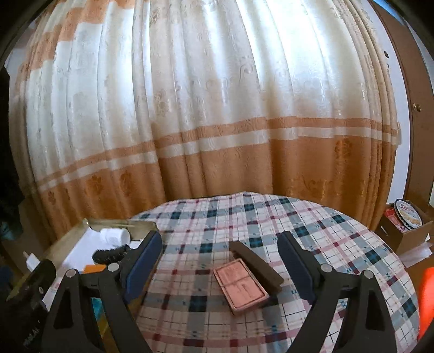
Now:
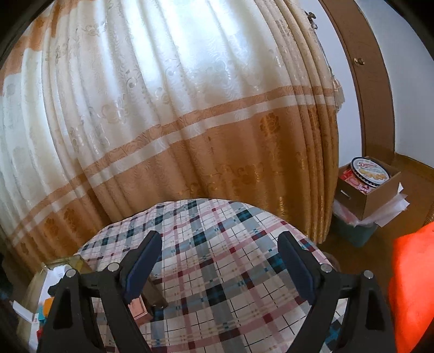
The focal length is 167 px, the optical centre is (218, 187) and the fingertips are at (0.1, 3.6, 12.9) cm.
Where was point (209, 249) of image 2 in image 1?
[314, 242]
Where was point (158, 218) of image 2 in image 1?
[248, 205]
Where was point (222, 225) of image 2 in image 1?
[321, 223]
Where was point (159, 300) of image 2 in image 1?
[282, 282]
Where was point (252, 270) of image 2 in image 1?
[355, 261]
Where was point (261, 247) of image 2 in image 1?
[358, 244]
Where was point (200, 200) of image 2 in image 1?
[291, 199]
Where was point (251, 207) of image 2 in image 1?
[341, 213]
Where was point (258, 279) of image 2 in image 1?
[361, 267]
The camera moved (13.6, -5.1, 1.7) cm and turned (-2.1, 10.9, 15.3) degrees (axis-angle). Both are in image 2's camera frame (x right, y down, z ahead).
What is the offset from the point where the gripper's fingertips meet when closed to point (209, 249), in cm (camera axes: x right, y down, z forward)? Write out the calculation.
In image 1: (314, 242)
Lens distortion: too large to triangulate
Depth by eye ≈ 23.2 cm
Right of the camera ≈ -1.4 cm
Down from the camera ≈ 9.2 cm
From the fingertips = (right, down, depth) − fingertips = (-1.4, 9.2, 23.2) − (0.1, 3.6, 12.9) = (-1.5, 5.6, 10.3) cm
If I closed now, would that point be between the fingertips? no
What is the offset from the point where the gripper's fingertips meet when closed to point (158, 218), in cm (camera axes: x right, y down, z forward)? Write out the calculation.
In image 1: (248, 205)
Lens distortion: too large to triangulate
Depth by eye ≈ 34.9 cm
Right of the camera ≈ -13.4 cm
Down from the camera ≈ 6.9 cm
From the fingertips = (right, down, depth) − fingertips = (-13.4, 6.9, 34.9) − (0.1, 3.6, 12.9) = (-13.5, 3.3, 22.0) cm
If I closed now, would that point be between the fingertips? no
